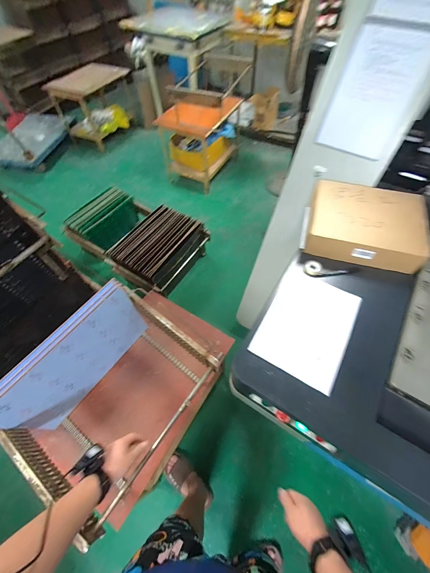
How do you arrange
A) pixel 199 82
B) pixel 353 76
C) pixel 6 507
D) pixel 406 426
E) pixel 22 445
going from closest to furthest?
pixel 406 426
pixel 22 445
pixel 353 76
pixel 6 507
pixel 199 82

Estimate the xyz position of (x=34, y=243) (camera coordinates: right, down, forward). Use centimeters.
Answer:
(-46.5, -11.2, 62.4)

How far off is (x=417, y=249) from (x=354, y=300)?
0.212m

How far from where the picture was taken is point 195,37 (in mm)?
1897

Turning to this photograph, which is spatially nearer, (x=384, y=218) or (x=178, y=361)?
(x=384, y=218)

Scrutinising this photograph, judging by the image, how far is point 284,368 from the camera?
0.601 metres

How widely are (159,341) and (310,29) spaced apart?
1.939m

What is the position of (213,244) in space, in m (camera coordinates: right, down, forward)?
(-0.014, -0.330, 1.916)

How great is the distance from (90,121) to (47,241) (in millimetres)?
2278

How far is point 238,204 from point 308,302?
64.87 inches

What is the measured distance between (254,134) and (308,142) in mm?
1805

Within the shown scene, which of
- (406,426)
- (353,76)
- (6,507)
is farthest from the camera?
(6,507)

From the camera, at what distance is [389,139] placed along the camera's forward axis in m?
0.774

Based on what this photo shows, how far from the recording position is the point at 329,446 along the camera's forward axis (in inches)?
23.62

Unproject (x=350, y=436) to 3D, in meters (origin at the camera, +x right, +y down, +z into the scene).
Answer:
(0.304, 0.338, 0.545)

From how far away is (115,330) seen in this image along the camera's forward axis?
0.779 m

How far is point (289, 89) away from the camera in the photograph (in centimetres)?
155.6

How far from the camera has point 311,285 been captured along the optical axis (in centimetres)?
73.3

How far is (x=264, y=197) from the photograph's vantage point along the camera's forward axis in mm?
2074

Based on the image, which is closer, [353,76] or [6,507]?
[353,76]

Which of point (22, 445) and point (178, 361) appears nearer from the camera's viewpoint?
point (22, 445)

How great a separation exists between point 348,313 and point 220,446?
3.224 feet

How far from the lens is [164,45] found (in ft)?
6.778
